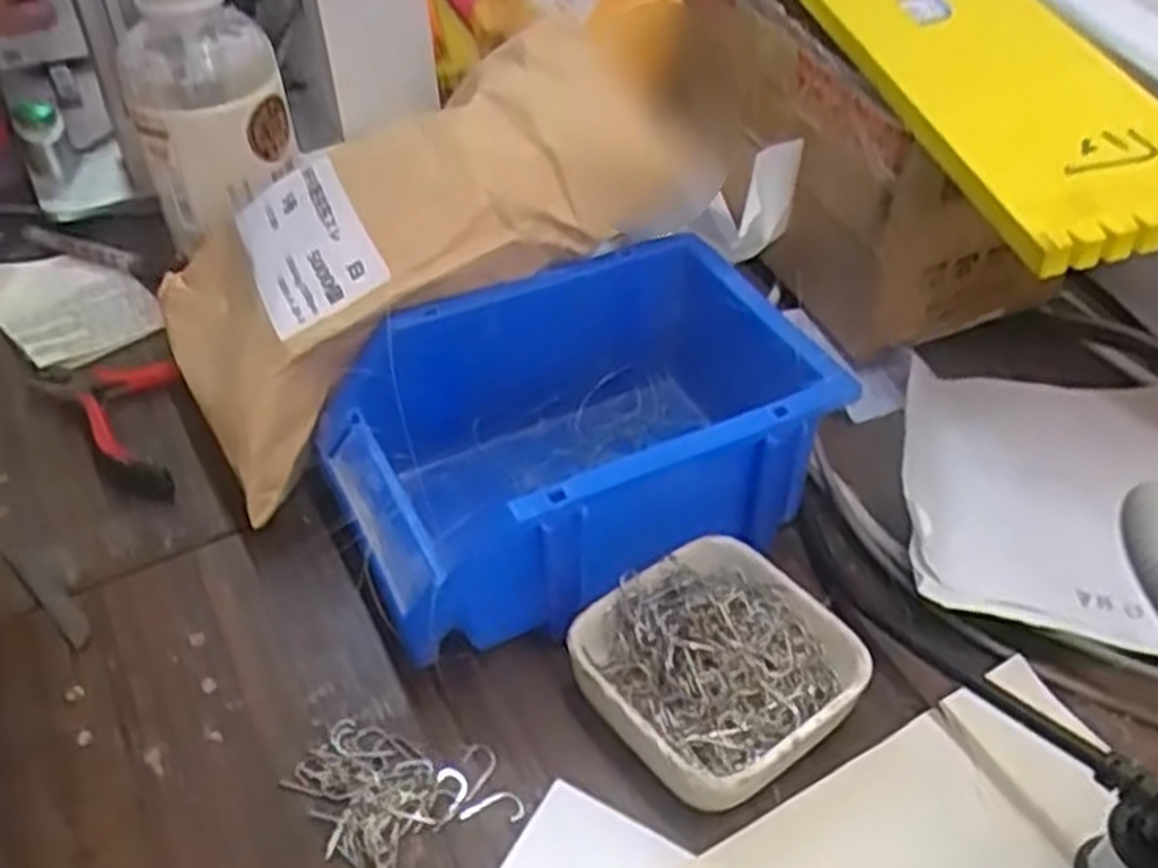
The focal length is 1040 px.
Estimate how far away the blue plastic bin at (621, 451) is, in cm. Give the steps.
Endpoints: (375, 583), (856, 379)
Physical size: about 20.8 cm
Apparent size = sqrt((856 - 375)^2 + (583 - 379)^2) = 522 px
Distance = focal length * physical size / apparent size = 1040 * 20.8 / 522 = 41.4 cm
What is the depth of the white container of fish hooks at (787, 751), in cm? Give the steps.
Endpoints: (635, 575), (801, 759)
Physical size: about 8.6 cm
Apparent size = sqrt((801 - 635)^2 + (759 - 575)^2) = 248 px
Distance = focal length * physical size / apparent size = 1040 * 8.6 / 248 = 36.1 cm
